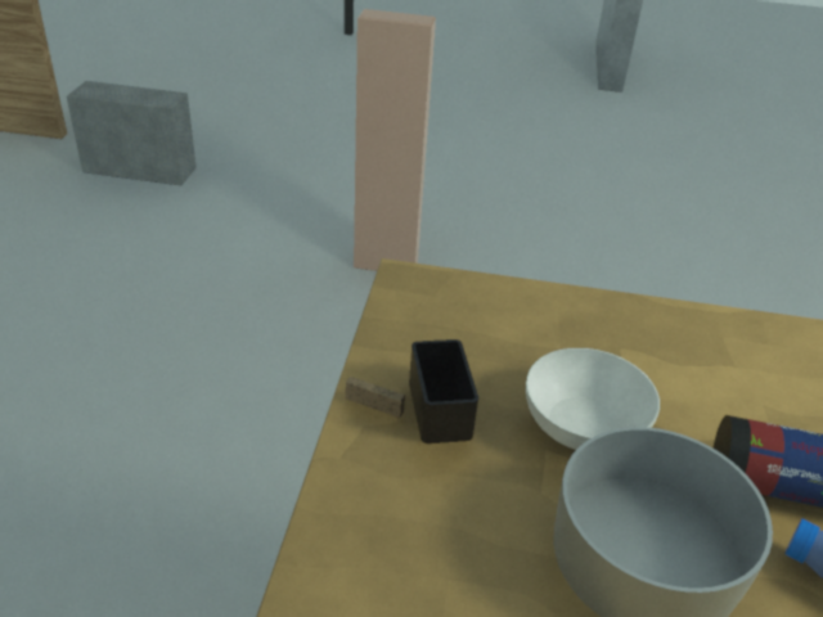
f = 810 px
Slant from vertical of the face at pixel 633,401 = 40°
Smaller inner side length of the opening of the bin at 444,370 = 4.0 cm
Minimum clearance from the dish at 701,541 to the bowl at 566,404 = 0.8 cm
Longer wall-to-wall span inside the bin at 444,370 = 7.5 cm
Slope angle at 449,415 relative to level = 90°
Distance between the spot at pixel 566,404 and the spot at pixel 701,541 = 17.1 cm
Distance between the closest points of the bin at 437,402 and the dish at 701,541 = 9.5 cm
